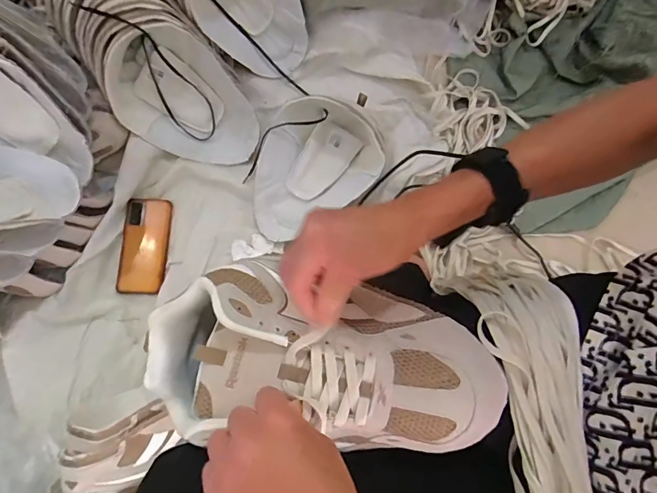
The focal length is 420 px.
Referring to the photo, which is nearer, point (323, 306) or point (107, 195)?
point (323, 306)

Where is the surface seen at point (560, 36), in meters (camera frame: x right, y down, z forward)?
(0.418, -0.378, 0.751)

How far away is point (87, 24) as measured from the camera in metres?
0.623

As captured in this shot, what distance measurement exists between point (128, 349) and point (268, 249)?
278 mm

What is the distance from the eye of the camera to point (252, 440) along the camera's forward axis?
228 mm

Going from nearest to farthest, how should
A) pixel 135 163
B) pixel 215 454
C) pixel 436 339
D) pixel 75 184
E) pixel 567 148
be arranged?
pixel 215 454 → pixel 567 148 → pixel 436 339 → pixel 75 184 → pixel 135 163

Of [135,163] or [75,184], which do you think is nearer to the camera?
[75,184]

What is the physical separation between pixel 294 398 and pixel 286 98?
2.058 ft

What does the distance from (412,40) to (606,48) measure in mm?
329

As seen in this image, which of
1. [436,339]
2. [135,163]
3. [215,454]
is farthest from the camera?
[135,163]

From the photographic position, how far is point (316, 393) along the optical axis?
0.301m

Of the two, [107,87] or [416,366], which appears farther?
[107,87]

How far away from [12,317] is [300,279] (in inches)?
25.60

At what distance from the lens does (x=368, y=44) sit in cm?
77.0

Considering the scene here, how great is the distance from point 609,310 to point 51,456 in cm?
72.6

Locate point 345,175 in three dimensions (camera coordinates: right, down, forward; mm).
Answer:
(29, -121, 714)

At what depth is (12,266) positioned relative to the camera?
2.035ft

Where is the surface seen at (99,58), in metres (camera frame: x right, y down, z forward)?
(-0.356, -0.292, 0.648)

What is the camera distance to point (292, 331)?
1.018 ft

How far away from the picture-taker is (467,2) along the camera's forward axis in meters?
0.710

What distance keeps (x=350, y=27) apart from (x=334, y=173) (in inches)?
10.71

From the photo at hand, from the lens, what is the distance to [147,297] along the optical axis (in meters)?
0.708

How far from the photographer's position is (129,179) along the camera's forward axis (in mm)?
696
